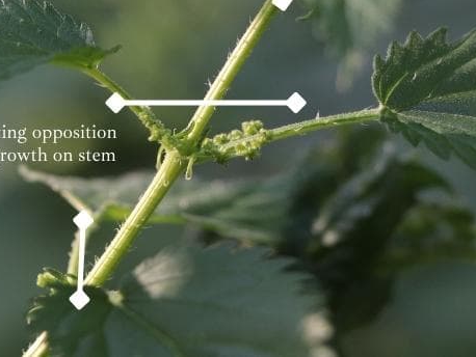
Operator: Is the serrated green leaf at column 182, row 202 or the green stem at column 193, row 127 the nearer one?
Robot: The green stem.
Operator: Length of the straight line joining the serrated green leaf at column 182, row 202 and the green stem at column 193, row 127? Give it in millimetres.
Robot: 134mm.
